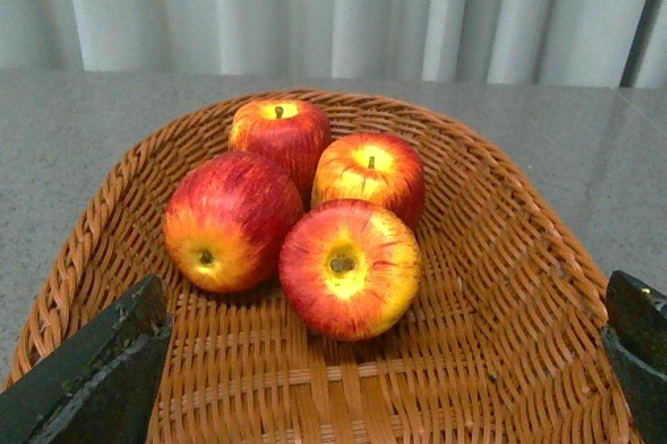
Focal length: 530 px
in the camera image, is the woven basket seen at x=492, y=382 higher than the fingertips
No.
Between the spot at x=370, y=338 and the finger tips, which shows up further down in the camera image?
In the camera image, the spot at x=370, y=338 appears further down.
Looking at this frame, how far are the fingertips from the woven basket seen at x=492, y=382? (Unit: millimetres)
My estimate: 179 millimetres.
